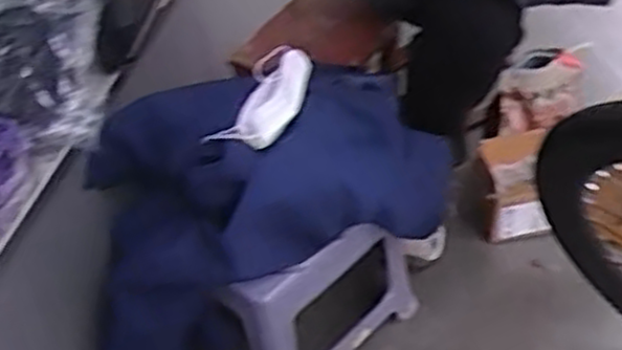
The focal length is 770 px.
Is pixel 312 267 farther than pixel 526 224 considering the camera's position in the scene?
No

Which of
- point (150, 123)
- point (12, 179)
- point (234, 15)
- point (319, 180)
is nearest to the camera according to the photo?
point (12, 179)

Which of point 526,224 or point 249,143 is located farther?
point 526,224

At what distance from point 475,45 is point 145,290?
21.51 inches

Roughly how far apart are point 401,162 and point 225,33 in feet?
3.68

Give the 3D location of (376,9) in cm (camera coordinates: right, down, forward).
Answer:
(10.4, -26.2, 122.6)

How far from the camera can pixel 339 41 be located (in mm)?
1288

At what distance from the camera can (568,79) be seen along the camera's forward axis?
48.98 inches

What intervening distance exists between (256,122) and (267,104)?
0.124 ft

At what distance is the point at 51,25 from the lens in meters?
0.91

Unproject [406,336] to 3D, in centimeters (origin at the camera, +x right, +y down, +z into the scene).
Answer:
(14.3, 24.2, 116.0)

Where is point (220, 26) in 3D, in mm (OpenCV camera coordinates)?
(-234, -383, 1998)

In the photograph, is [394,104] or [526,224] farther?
[526,224]

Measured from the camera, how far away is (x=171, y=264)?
903 millimetres

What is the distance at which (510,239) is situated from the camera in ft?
4.11

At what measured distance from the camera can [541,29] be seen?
1213mm

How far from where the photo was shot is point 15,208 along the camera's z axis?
81.1cm

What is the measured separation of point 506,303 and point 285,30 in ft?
1.85

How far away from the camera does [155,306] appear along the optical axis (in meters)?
0.95

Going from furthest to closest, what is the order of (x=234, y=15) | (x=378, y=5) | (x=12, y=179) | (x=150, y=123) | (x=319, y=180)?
(x=234, y=15) > (x=378, y=5) > (x=150, y=123) > (x=319, y=180) > (x=12, y=179)

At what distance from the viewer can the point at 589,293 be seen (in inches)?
46.49

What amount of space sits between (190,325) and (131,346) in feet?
0.31

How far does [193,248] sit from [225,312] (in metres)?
0.11
